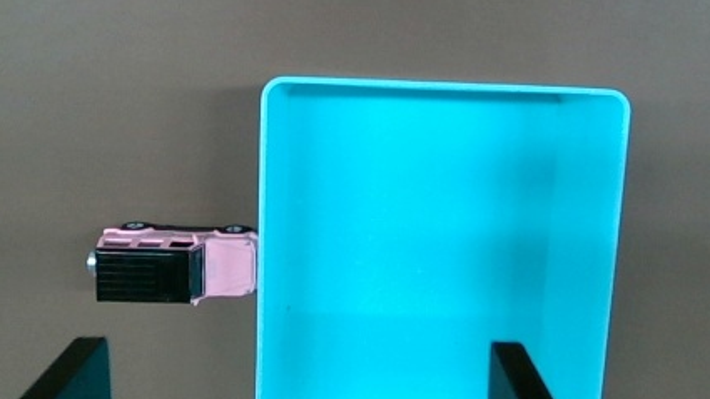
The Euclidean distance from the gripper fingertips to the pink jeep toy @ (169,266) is 34.5 centimetres.
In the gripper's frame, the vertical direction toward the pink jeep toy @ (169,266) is down.
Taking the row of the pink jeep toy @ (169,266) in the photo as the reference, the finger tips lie below it.
